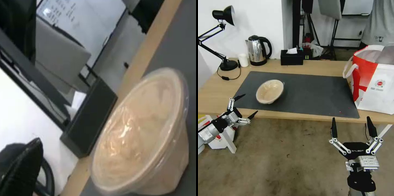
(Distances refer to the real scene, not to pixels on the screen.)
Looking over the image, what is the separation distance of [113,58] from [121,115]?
119.72 inches

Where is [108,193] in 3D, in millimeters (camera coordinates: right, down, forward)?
(12, 78, 217)

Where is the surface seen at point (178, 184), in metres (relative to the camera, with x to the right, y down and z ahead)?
(0.097, 0.078, 0.237)

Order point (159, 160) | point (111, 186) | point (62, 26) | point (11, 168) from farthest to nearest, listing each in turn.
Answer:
point (62, 26)
point (111, 186)
point (159, 160)
point (11, 168)

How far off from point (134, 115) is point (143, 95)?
0.031 meters

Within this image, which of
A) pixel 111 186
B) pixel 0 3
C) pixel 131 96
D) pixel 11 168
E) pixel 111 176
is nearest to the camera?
pixel 11 168

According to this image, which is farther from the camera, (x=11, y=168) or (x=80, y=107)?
(x=80, y=107)

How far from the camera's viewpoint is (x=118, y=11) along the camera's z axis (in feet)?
9.953

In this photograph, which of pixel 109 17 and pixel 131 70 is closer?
pixel 131 70

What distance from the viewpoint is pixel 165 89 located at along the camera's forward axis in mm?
271

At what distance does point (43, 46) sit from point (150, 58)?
1.315 metres

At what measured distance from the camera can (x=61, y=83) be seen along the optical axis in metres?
2.063

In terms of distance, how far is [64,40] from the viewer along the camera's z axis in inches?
69.50

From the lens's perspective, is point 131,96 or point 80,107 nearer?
point 131,96

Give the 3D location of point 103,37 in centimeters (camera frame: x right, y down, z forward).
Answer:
(7.9, -62.7, 293.0)

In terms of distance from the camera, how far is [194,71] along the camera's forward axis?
35.7 centimetres

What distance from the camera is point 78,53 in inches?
72.90

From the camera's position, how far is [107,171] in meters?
0.282

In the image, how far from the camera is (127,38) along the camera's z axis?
343.6cm

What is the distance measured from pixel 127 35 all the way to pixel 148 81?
323.7 cm

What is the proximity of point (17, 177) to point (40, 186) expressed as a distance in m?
0.602

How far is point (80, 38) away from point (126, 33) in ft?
3.149

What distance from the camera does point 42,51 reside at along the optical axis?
1.827 m
